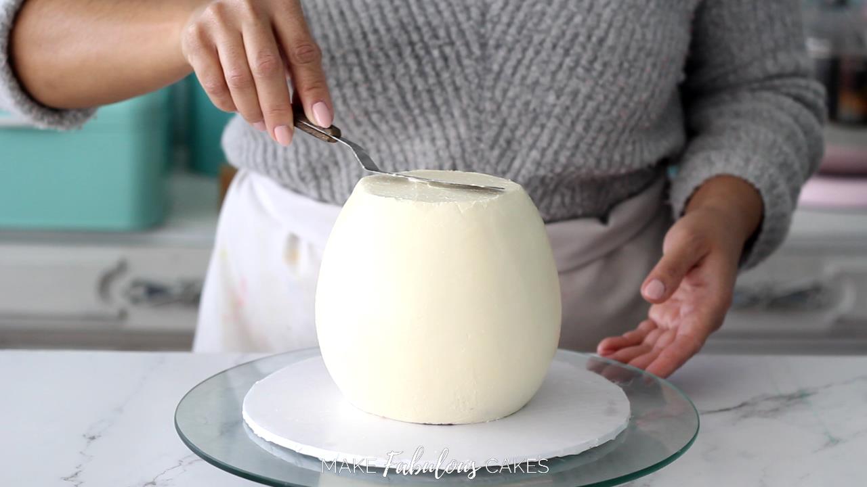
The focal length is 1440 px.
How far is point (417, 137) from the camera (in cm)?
114.7
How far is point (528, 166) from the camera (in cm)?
114.5
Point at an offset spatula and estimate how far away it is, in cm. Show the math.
Location: (365, 157)
Opposite edges: (296, 124), (504, 190)
Size in the image = √((504 - 296)² + (190 - 124)²) = 218 px
Real size ≈ 14.8 cm
Depth = focal length × real size / size in the image = 1440 × 14.8 / 218 = 97.8 cm
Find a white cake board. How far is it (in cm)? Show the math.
Location: (482, 444)
Opposite edges: (245, 421), (628, 421)
Size in the image = 628 - 245 = 383 px
Real size ≈ 23.6 cm
Depth = focal length × real size / size in the image = 1440 × 23.6 / 383 = 88.7 cm
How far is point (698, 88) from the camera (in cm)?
132.9
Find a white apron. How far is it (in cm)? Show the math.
Location: (300, 232)
Opposite edges: (206, 277), (653, 264)
Size in the image = √((653 - 206)² + (277 - 264)²) = 447 px
Real size ≈ 38.5 cm
Depth = focal length × real size / size in the image = 1440 × 38.5 / 447 = 124.0 cm
